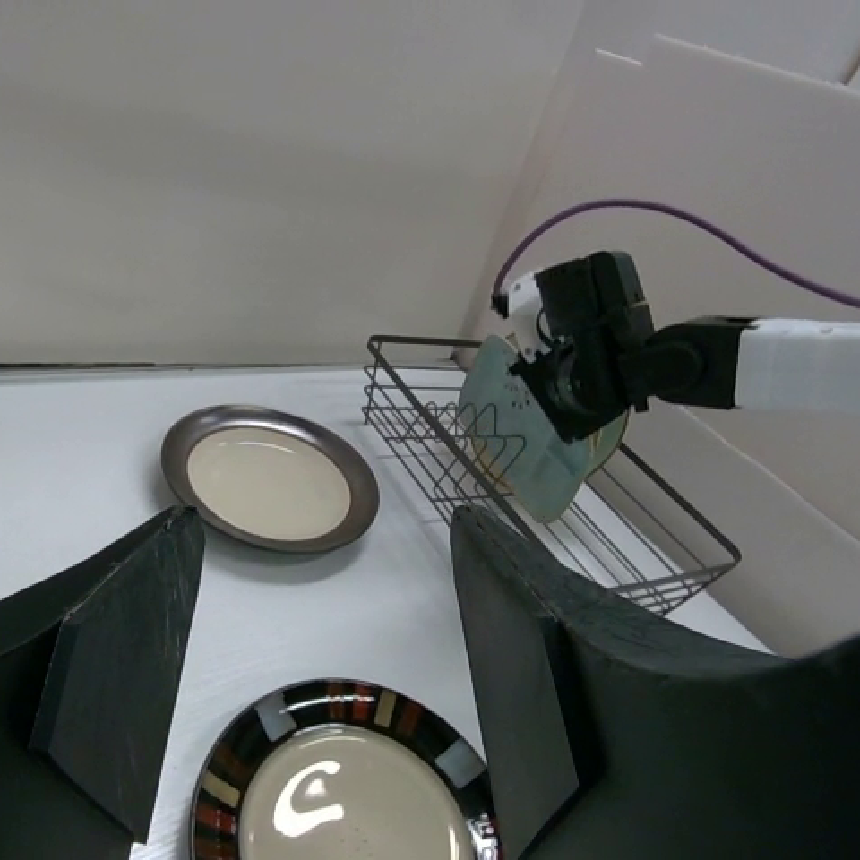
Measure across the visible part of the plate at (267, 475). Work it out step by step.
True size ≈ 21.7 cm
Edge pixels: (161, 451), (376, 505)
Size in pixels = √((376 - 161)² + (505 - 451)²) = 222 px
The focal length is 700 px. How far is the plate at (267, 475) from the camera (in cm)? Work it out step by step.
Distance = focal length × true size / size in pixels = 700 × 21.7 / 222 = 68.4 cm
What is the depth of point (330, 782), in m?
0.47
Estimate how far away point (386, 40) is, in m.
0.76
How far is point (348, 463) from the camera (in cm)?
75.9
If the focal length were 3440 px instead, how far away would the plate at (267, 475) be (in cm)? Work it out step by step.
Distance = focal length × true size / size in pixels = 3440 × 21.7 / 222 = 336.3 cm
